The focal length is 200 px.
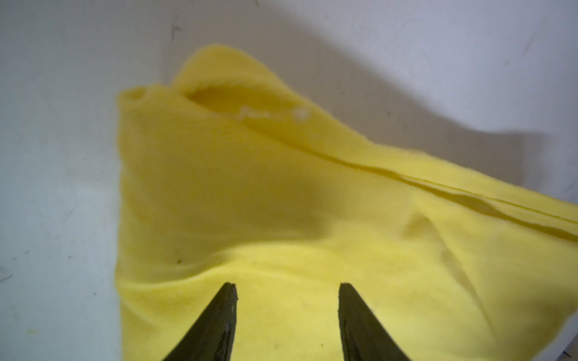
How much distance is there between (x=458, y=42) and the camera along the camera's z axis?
0.13m

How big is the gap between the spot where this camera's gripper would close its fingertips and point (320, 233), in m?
0.05

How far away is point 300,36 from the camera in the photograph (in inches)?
4.20

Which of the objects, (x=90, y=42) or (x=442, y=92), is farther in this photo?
(x=442, y=92)

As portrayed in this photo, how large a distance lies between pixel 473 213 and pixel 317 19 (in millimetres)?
155

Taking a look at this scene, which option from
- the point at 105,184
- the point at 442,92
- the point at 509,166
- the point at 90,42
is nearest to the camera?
the point at 90,42

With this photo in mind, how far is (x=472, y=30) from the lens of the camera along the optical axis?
0.415 ft

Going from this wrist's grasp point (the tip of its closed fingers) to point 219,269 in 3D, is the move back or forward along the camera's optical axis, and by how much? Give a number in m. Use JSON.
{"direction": "forward", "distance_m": 0.036}

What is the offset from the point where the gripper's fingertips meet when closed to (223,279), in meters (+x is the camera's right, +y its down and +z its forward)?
(-0.042, 0.011, 0.039)

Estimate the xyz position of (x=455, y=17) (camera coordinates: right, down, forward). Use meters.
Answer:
(0.101, -0.091, 0.122)

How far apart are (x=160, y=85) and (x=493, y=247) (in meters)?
0.24

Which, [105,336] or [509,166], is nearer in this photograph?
[105,336]

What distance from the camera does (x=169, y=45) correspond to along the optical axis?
96mm

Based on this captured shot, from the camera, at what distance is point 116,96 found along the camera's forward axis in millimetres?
98

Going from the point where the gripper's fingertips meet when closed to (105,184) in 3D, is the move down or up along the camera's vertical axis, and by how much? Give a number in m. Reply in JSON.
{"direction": "up", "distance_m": 0.049}

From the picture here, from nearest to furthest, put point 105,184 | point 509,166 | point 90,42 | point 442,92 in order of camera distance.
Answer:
point 90,42 → point 105,184 → point 442,92 → point 509,166

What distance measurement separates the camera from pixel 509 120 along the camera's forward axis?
0.510ft

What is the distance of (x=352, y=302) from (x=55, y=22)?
163 millimetres

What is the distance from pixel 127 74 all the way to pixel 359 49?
121 mm

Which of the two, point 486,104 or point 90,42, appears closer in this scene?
point 90,42

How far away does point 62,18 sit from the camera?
0.278 ft

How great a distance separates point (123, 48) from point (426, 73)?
168 millimetres

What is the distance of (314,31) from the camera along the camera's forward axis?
0.352 feet

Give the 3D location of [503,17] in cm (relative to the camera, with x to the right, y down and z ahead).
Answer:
(13.8, -9.7, 12.9)

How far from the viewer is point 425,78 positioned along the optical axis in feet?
0.42

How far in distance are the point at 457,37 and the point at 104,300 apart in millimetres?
275

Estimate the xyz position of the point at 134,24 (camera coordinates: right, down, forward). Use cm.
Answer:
(-6.9, -6.5, 9.1)
